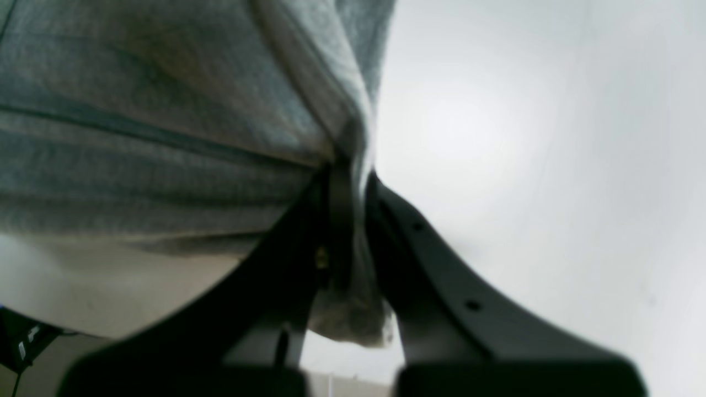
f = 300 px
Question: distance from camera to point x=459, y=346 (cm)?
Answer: Approximately 5.4 centimeters

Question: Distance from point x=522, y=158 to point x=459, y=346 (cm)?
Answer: Approximately 14.3 centimeters

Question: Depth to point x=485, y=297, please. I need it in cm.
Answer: Approximately 6.0 centimeters

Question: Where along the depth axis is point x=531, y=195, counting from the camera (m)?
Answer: Approximately 0.173 meters

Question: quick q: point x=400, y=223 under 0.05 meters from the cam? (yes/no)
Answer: No

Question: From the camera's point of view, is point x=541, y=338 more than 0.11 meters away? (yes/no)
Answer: No

